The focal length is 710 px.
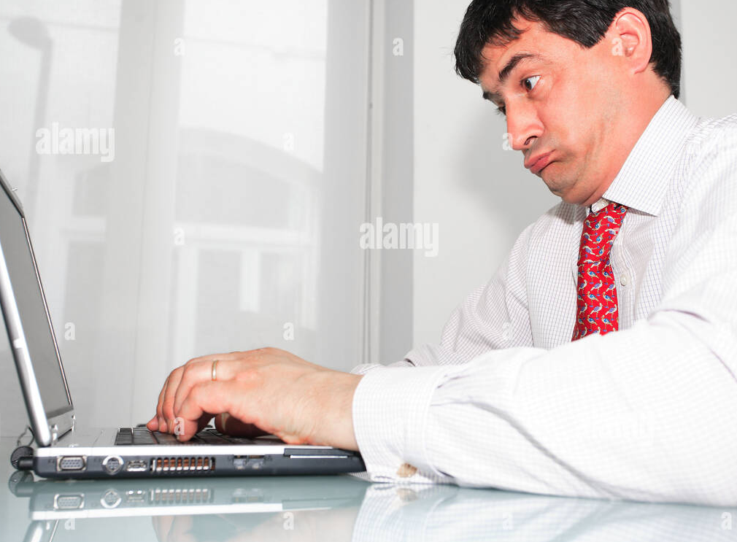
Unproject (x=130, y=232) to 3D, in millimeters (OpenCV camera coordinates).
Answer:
(-691, -112, 2095)

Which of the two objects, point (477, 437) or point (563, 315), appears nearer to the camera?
point (477, 437)

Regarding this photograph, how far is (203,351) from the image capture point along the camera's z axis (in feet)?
6.94

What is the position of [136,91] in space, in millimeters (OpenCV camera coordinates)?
(-691, -536, 2153)

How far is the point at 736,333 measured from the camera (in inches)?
20.3

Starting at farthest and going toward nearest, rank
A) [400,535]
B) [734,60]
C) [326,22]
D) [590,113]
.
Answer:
[326,22]
[734,60]
[590,113]
[400,535]

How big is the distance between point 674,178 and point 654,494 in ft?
1.71

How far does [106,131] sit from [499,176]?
1.16 metres

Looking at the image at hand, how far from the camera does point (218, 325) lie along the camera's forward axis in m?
2.14

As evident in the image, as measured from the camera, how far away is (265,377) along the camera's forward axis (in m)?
0.69

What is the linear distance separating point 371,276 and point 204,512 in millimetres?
1807

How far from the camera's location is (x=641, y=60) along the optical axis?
104 centimetres

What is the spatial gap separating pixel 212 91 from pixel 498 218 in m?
0.97

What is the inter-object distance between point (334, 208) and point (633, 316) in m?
1.47

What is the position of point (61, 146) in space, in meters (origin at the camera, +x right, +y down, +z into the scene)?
(-0.88, -0.35, 2.07)

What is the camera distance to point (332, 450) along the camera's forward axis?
0.64 meters

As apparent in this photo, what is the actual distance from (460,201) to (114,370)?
109 cm

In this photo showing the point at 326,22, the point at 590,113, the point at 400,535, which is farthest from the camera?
the point at 326,22

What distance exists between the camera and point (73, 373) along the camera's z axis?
2017 mm

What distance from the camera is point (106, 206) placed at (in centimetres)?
208

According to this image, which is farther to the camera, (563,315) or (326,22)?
(326,22)

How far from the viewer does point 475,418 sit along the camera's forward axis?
56 centimetres

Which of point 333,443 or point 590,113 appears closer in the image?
point 333,443
